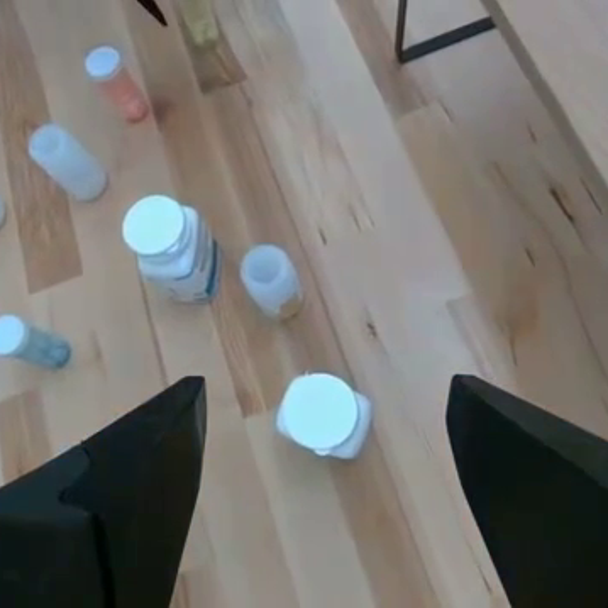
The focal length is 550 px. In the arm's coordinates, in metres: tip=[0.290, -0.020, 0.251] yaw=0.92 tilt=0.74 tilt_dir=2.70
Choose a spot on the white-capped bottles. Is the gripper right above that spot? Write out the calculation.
White-capped bottles: pixel (322, 415)
Where the gripper would land: (375, 477)
Error right in the image ≈ -0.023 m
Error up in the image ≈ 0.027 m
Image right, in the arm's axes = (cos(yaw), sin(yaw)) = (cos(0.92), sin(0.92)) = (0.606, 0.796)
Image up, in the arm's axes = (-sin(yaw), cos(yaw)) = (-0.796, 0.606)
Move = error right · image right + error up · image up = -0.023 · (0.606, 0.796) + 0.027 · (-0.796, 0.606) = (-0.035, -0.002) m
Target = tip + move = (0.290, -0.020) + (-0.035, -0.002) = (0.255, -0.022) m
Length of the move = √((-0.035)² + (-0.002)²) = 0.035 m
Lined up (within 0.02 m)? 0.035 ≥ 0.02, so no
